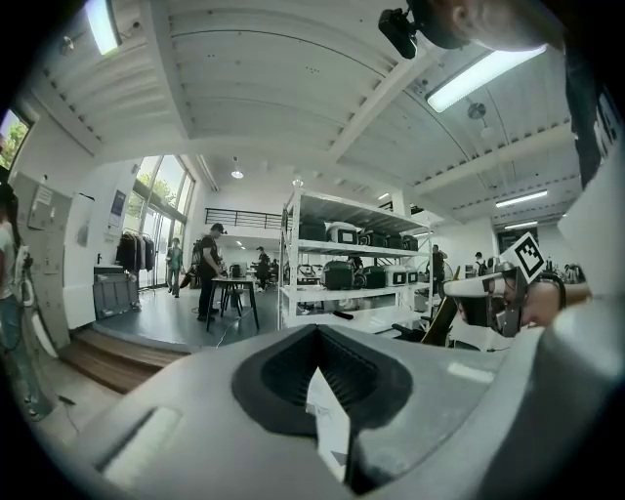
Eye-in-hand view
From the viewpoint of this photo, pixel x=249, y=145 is 1.484 m away.
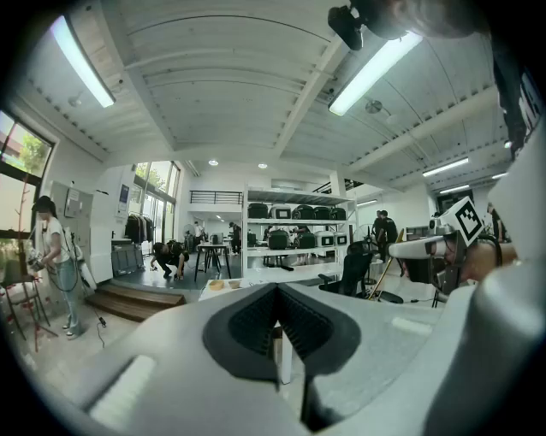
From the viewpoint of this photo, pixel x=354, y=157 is 2.414 m away.
